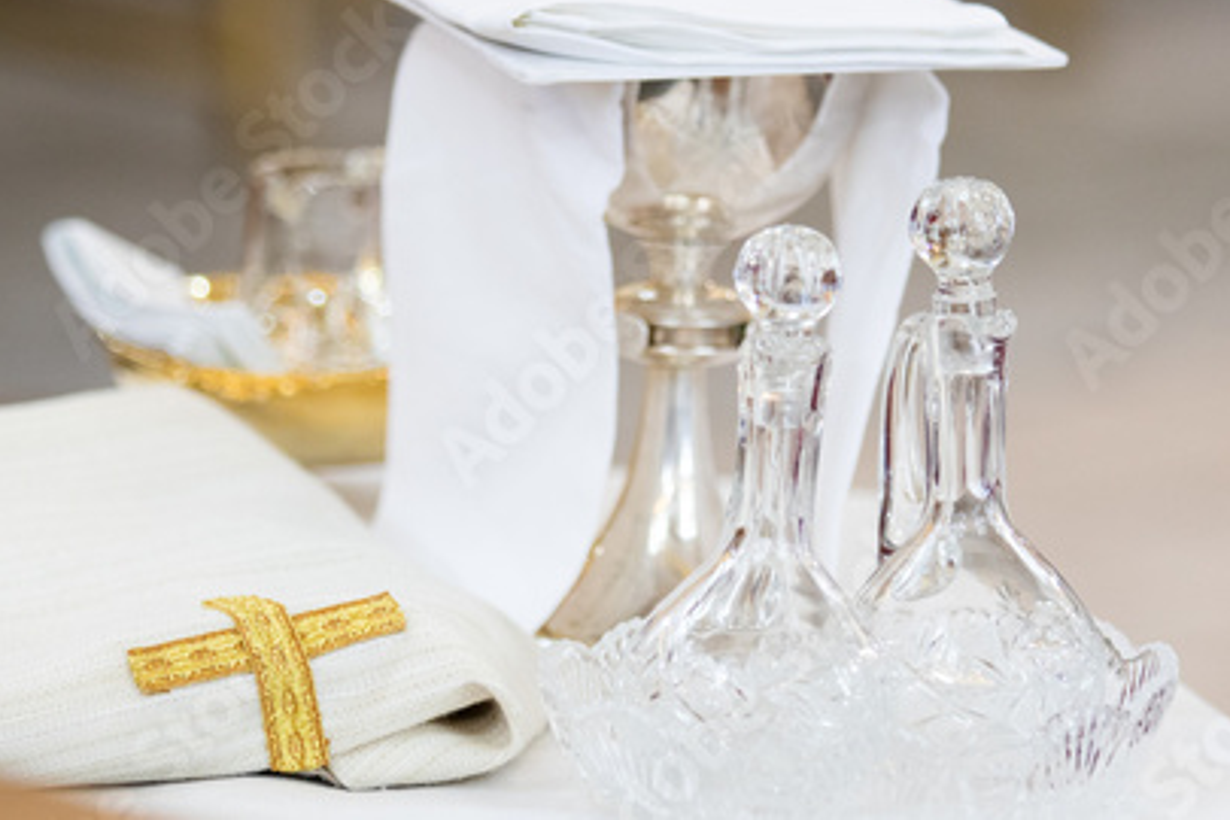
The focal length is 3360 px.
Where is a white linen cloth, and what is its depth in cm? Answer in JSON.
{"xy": [563, 165], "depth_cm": 101.6}
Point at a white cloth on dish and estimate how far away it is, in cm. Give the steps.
Pixel: (150, 302)
Edge pixels: (44, 241), (280, 369)
Size in pixels = √((280 - 44)² + (369 - 241)²) = 268 px
Physical size ≈ 10.6 cm
Distance = focal length × physical size / size in pixels = 3360 × 10.6 / 268 = 132.9 cm
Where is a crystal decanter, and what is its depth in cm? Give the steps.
Pixel: (742, 611)
Edge pixels: (700, 812), (815, 235)
Size in pixels = √((815 - 700)² + (812 - 235)²) = 588 px
Physical size ≈ 15.0 cm
Distance = focal length × physical size / size in pixels = 3360 × 15.0 / 588 = 85.7 cm
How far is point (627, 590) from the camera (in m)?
1.081
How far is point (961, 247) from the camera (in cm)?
86.8
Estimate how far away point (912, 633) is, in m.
0.877
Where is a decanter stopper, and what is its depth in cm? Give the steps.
Pixel: (961, 232)
Edge pixels: (955, 293), (964, 177)
Size in pixels = √((964 - 955)² + (293 - 177)²) = 116 px
Physical size ≈ 3.0 cm
Distance = focal length × physical size / size in pixels = 3360 × 3.0 / 116 = 86.9 cm
